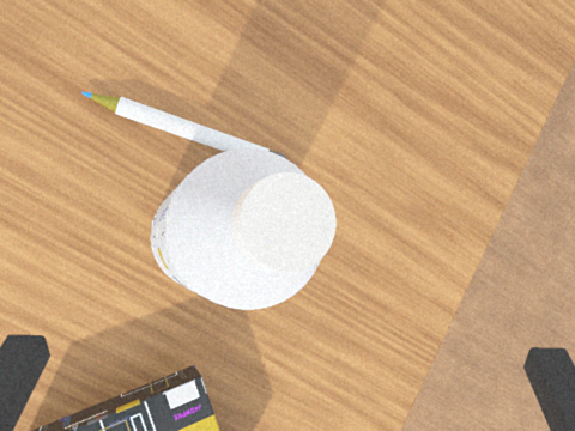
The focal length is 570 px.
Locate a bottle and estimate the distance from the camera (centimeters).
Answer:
(261, 225), 16.9 centimeters

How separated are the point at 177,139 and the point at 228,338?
119mm

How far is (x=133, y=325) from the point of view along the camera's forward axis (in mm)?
318

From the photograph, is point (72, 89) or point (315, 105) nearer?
point (72, 89)

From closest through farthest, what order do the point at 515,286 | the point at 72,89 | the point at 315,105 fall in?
the point at 72,89, the point at 315,105, the point at 515,286

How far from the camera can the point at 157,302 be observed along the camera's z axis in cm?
32.3

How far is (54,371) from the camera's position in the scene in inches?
12.03

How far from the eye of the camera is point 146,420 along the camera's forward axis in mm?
286

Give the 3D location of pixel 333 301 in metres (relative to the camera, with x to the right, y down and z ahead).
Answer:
(0.029, 0.053, 0.353)

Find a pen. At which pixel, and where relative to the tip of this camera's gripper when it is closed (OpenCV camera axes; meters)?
(174, 123), offset (-0.064, -0.081, 0.196)

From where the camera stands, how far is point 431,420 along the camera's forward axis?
1157 mm

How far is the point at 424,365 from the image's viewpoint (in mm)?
368

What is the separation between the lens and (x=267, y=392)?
0.337 metres

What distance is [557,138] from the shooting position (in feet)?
4.234

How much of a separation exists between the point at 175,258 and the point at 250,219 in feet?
0.179

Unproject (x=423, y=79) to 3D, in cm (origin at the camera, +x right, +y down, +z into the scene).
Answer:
(9.1, -9.1, 38.0)

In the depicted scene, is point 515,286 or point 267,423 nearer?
point 267,423

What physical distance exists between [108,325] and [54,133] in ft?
0.355

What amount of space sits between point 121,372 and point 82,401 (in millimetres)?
24
